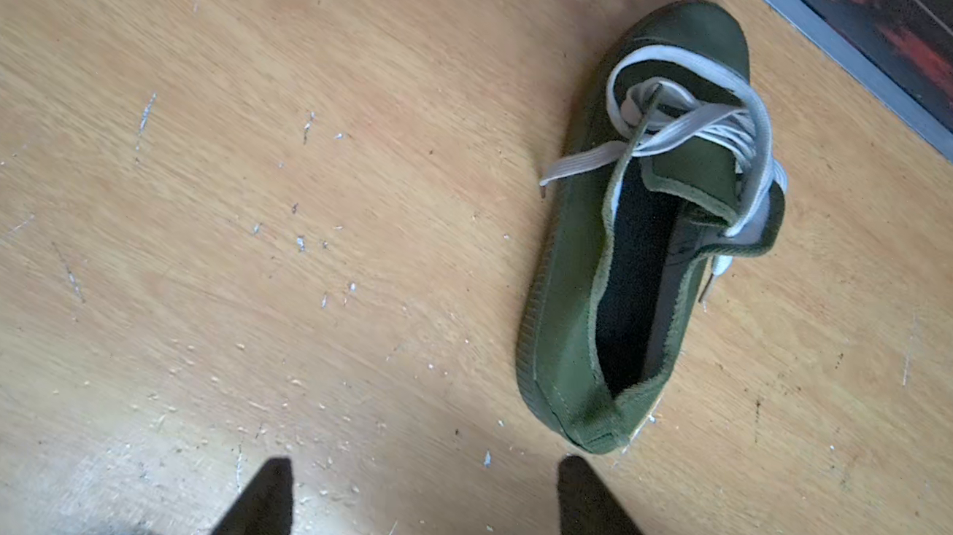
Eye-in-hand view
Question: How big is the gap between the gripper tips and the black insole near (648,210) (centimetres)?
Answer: 22.0

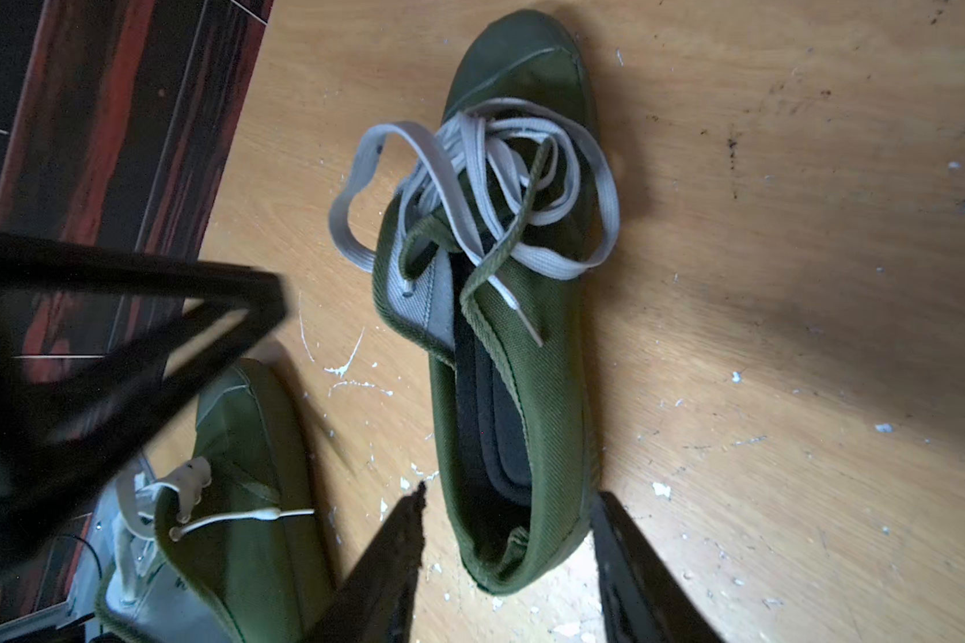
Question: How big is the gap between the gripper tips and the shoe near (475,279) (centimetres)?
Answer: 6.3

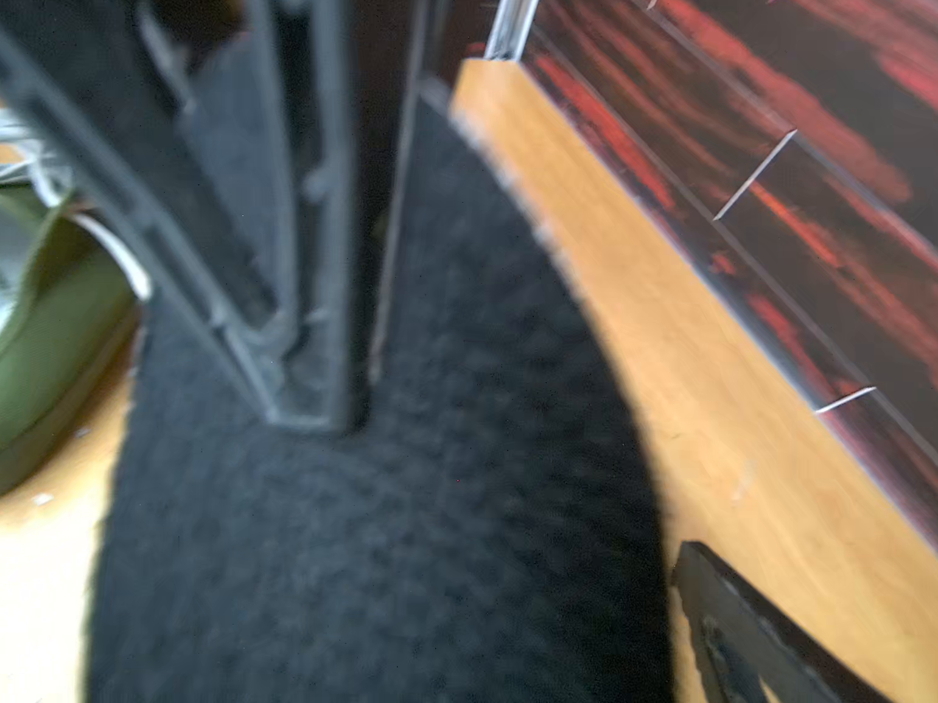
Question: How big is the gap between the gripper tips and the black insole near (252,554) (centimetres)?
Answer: 5.3

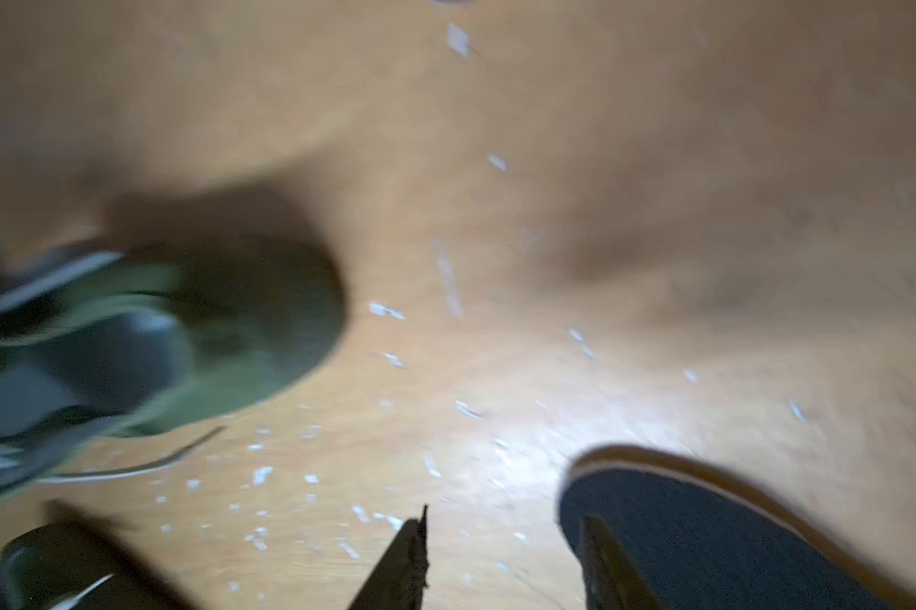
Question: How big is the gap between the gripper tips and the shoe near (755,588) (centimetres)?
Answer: 11.4

